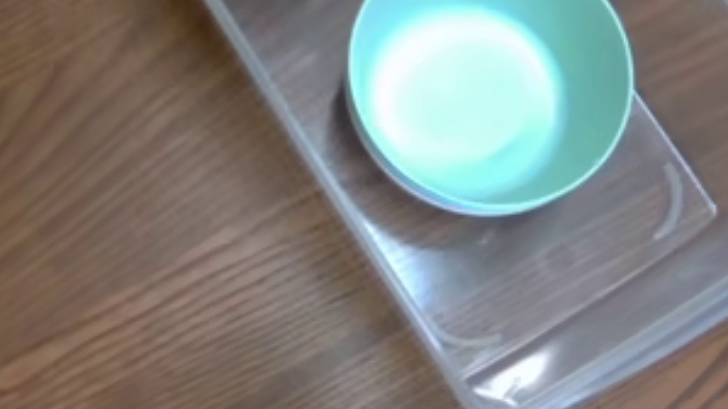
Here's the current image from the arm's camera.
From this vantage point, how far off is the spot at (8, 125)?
38.0 cm
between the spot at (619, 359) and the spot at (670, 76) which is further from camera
the spot at (670, 76)
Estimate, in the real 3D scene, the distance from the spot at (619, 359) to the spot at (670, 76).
16.0 cm
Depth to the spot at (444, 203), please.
32.9 cm
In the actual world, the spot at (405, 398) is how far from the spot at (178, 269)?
12.3 cm
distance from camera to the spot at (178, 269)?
37.3 cm
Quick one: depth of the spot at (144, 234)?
37.5 cm
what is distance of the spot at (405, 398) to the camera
37.0 cm
